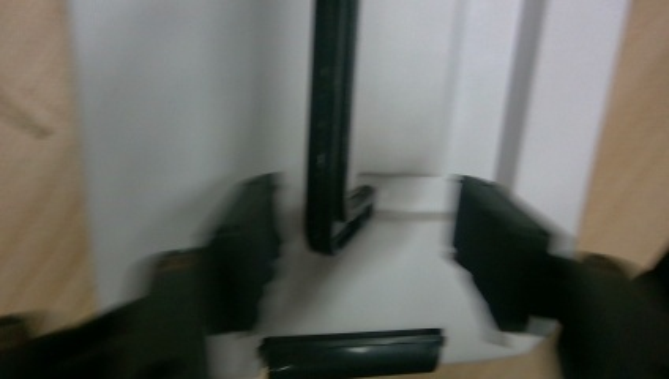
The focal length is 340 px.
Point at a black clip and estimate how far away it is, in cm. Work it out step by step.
Location: (352, 351)
Endpoints: (264, 359), (441, 350)
Apparent size = sqrt((441 - 264)^2 + (359 - 350)^2) = 177 px
Physical size ≈ 7.0 cm
Distance from the camera = focal length * physical size / apparent size = 340 * 7.0 / 177 = 13.4 cm
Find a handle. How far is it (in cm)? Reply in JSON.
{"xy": [328, 142], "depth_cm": 7.6}
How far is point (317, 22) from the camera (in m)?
0.07
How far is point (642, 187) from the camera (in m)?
0.17
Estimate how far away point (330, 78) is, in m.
0.07
